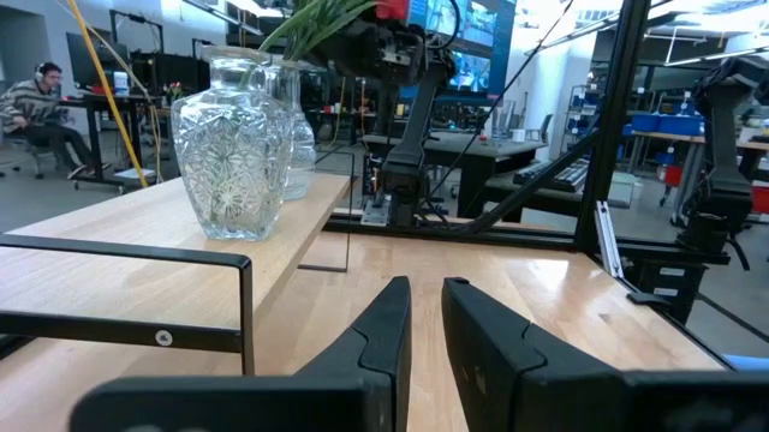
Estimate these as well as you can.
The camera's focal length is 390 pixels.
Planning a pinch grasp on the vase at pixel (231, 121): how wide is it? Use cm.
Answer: approx. 7 cm
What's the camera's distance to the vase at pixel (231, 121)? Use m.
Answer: approx. 0.24 m
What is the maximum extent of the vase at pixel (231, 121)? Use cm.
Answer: approx. 13 cm
